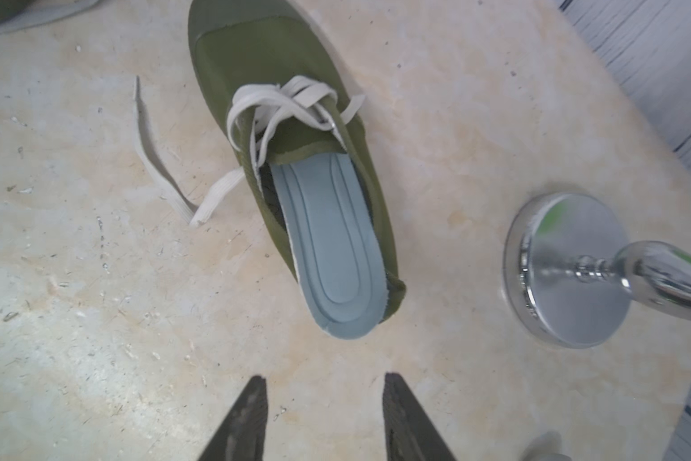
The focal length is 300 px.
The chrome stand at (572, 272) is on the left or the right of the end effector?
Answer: Right, no doubt.
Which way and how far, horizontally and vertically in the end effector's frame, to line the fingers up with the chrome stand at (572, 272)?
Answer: Move 23.5 cm right and 9.6 cm down.
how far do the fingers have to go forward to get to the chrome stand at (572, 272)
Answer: Approx. 17.3 cm.
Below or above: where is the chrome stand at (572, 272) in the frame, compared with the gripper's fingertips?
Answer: In the frame, the chrome stand at (572, 272) is above the gripper's fingertips.
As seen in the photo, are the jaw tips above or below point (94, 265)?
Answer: In the photo, the jaw tips are below point (94, 265).
